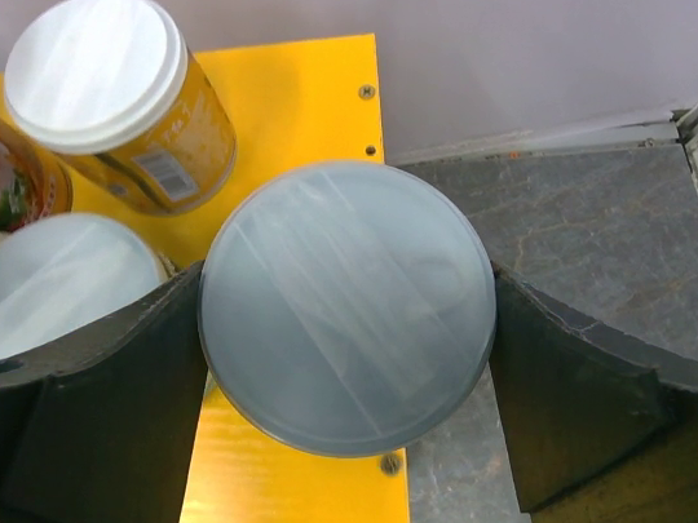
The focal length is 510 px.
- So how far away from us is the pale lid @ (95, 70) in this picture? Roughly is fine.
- 18 centimetres.
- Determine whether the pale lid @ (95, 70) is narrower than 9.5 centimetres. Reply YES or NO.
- YES.
